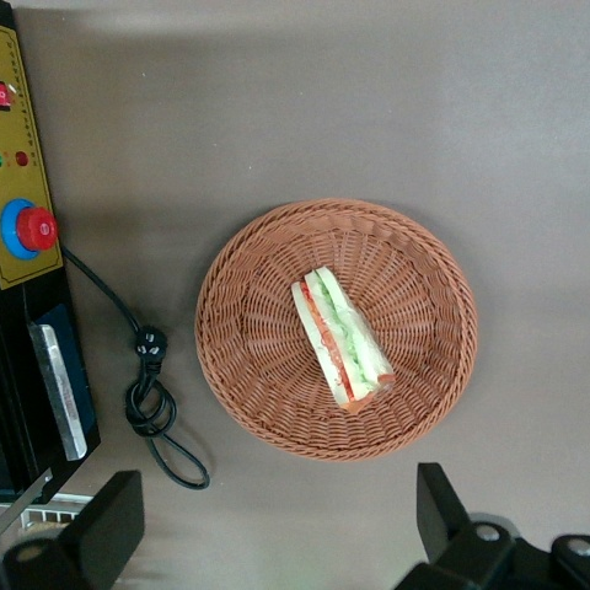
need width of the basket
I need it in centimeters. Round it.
Approximately 29 cm.
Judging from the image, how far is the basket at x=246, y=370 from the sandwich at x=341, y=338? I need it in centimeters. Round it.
Straight line: 15 cm.
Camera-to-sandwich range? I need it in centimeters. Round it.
Roughly 46 cm.
